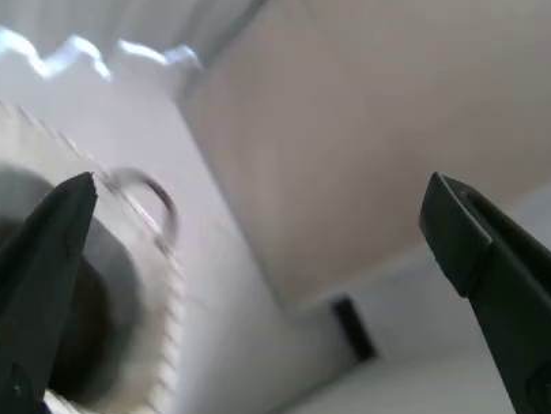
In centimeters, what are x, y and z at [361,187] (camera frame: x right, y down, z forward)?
(21.3, -5.1, 114.5)

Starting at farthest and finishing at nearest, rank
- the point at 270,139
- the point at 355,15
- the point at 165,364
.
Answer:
1. the point at 270,139
2. the point at 355,15
3. the point at 165,364

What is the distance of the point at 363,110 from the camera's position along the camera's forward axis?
1107 millimetres

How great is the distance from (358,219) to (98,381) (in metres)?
0.73

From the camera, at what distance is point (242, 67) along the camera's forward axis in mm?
1337

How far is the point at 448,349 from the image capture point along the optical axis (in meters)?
1.22

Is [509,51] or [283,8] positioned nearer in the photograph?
[509,51]

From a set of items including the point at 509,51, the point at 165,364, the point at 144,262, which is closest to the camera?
the point at 165,364

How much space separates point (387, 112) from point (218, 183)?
0.61 metres

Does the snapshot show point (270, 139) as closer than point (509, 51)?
No

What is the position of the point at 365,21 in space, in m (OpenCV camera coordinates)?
(0.212, -0.446, 1.069)

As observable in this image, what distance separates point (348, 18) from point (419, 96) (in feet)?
0.88

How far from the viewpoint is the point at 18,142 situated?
0.69m

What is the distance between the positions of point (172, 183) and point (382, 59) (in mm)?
688

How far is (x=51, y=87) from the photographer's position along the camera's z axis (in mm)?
1197

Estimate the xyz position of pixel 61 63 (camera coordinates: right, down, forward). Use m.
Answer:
(-0.646, -0.435, 1.250)

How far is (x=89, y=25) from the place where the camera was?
1.21 m

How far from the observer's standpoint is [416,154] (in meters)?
1.04

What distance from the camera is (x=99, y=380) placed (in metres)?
0.74

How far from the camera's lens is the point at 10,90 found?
112.1 centimetres

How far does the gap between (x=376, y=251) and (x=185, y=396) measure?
604 mm

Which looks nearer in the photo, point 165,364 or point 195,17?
point 165,364

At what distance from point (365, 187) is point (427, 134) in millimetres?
199
